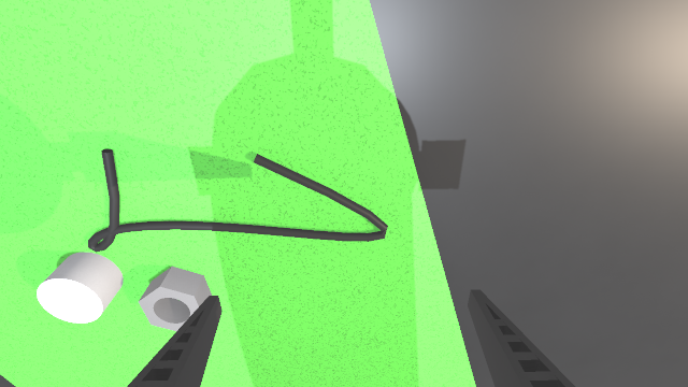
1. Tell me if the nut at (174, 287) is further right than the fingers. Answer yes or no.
no
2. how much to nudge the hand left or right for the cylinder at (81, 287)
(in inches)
Estimate: 5 in left.
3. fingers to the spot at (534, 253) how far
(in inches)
Around 6 in to the spot at (534, 253).
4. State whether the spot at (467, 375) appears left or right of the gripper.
Right for the spot at (467, 375).
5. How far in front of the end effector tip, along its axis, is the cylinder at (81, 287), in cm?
6 cm.
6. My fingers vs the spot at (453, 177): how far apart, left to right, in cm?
Roughly 6 cm right.
